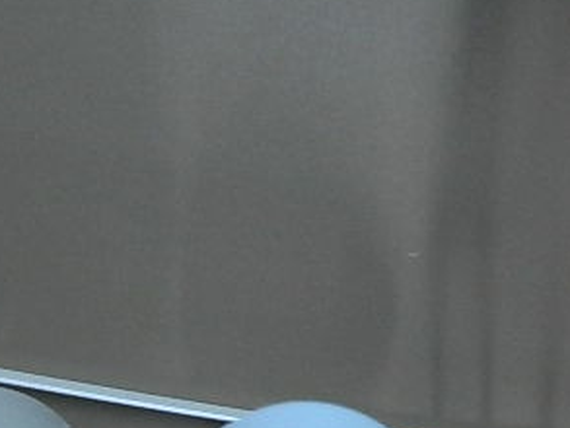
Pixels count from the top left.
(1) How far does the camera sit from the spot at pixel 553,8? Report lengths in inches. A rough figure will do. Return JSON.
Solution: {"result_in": 13}
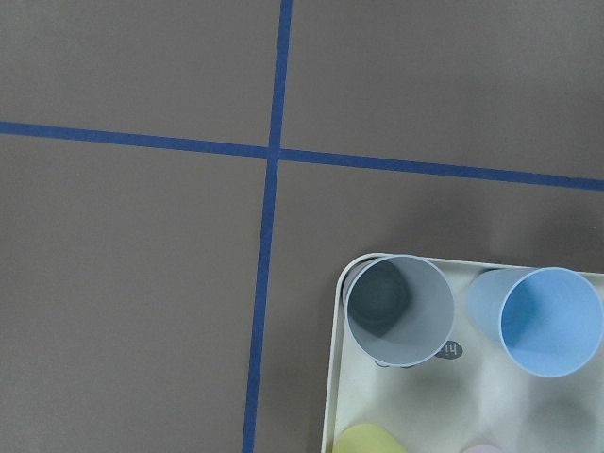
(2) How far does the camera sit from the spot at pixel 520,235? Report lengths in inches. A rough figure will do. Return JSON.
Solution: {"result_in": 15}
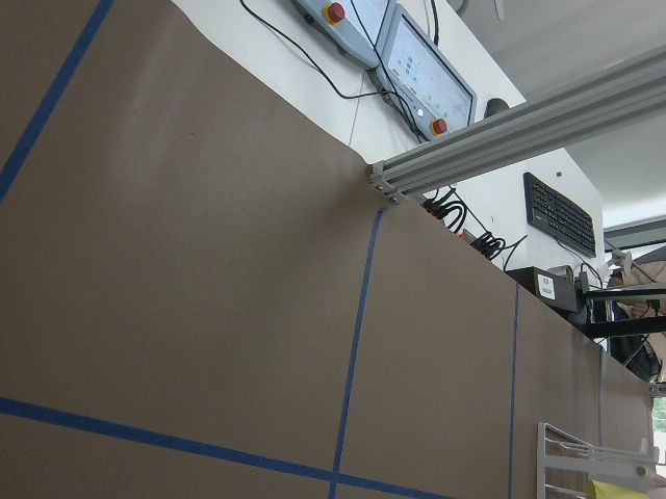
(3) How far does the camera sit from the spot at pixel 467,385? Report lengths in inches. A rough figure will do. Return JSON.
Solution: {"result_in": 29}
